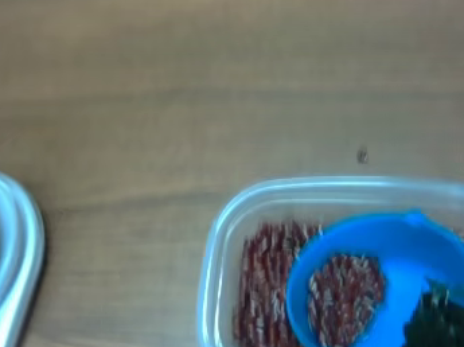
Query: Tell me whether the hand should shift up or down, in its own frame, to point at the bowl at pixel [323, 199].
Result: In the end effector's frame, pointing straight at the bowl at pixel [323, 199] requires the gripper to move down.
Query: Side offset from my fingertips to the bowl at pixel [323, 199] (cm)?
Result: Close to 6.7 cm to the right.
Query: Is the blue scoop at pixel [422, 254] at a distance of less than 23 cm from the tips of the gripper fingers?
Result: yes
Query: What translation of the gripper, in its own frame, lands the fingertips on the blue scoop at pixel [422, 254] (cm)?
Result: Move the gripper 11.7 cm to the right, 7.5 cm down and 11.7 cm forward.
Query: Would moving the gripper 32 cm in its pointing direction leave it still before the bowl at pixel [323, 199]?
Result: no
